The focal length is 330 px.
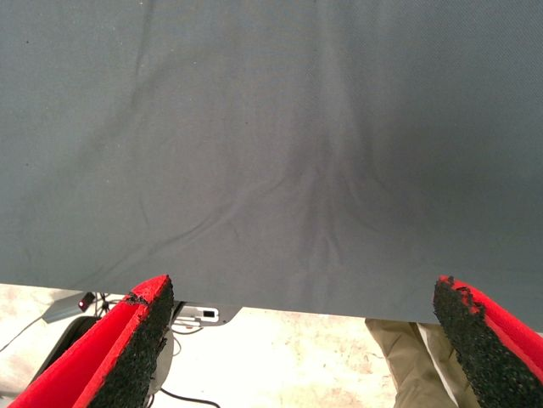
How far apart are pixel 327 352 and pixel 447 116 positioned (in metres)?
1.582

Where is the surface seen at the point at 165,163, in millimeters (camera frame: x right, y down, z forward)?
(-90, -29, 262)

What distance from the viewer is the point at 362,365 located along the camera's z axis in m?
1.615

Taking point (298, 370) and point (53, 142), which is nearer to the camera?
point (53, 142)

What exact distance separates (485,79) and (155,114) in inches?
9.45

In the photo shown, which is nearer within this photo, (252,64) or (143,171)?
(252,64)

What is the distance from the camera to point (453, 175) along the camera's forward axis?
0.846ft

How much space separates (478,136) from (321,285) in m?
0.182

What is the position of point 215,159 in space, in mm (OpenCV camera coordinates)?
(-48, -32, 259)

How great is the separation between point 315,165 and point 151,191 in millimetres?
138

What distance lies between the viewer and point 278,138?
250mm

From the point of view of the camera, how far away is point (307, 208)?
27.6 cm

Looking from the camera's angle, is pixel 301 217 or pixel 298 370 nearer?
pixel 301 217

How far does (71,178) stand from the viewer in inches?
10.62

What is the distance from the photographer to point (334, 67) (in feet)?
0.747

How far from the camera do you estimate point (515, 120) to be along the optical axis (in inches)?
9.36

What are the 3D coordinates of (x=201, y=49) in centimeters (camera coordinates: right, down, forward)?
(-5.2, -10.4, 22.6)

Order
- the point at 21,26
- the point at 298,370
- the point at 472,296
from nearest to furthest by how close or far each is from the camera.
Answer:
the point at 472,296 → the point at 21,26 → the point at 298,370

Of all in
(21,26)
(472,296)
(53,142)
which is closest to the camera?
(472,296)

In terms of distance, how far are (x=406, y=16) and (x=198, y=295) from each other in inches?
11.47

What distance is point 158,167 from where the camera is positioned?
0.263m

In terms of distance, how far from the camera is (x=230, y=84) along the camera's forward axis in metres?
0.235

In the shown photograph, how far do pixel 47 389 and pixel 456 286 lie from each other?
0.313ft
